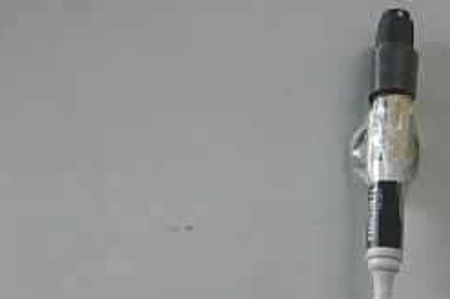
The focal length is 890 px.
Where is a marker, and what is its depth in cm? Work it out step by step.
Position in the image: (387, 139)
Edge pixels: (356, 167), (416, 167)
Size in pixels = 416 − 356 = 60 px
Real size ≈ 2.5 cm
Distance from the camera = focal length × real size / size in pixels = 890 × 2.5 / 60 = 37.1 cm
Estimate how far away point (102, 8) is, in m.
0.41
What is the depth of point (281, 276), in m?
0.38
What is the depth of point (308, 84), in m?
0.40
